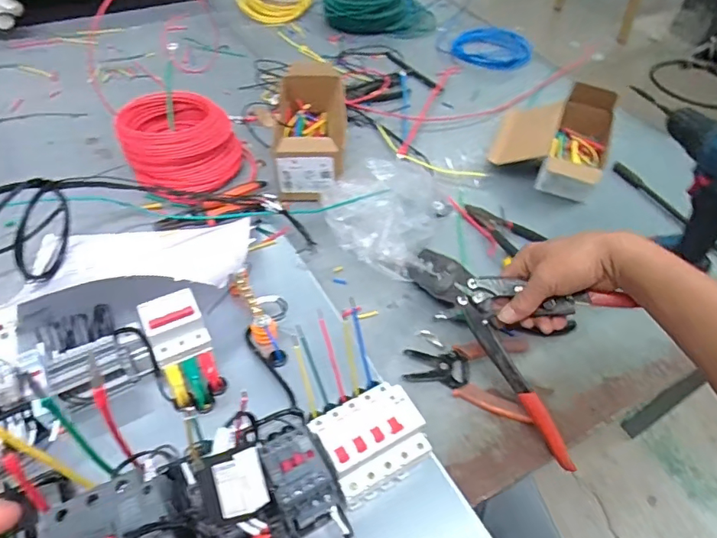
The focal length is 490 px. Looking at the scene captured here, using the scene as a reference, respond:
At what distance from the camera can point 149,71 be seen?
977 millimetres

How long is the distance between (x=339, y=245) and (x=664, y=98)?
2.435 meters

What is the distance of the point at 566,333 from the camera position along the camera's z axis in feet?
1.978

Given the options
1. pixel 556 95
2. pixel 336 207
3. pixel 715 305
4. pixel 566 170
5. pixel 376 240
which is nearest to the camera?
pixel 715 305

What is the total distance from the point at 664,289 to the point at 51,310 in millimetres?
638

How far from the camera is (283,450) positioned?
1.328ft

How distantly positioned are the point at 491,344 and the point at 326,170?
34.3 centimetres

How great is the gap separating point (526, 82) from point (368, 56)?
13.15 inches

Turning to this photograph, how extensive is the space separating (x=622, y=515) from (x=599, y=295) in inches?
32.67

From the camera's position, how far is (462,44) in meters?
1.096

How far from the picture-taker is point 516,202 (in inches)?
30.60

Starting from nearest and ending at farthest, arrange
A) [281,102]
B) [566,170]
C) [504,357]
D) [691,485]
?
[504,357], [566,170], [281,102], [691,485]

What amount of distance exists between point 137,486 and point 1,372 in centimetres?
20.8

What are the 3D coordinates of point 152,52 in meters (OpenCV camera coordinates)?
(-0.428, -0.450, 1.017)

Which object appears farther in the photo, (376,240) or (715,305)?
(376,240)

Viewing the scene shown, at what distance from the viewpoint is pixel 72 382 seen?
0.478 meters

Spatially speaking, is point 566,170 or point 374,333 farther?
point 566,170

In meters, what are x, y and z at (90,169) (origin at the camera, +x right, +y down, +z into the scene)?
(-0.428, -0.159, 0.782)

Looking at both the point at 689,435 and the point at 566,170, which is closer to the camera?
the point at 566,170

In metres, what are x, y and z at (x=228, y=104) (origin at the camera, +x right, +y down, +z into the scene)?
(-0.251, -0.320, 0.951)

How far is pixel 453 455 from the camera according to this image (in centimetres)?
50.7

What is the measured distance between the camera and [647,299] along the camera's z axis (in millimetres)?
444

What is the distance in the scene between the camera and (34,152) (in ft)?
2.600
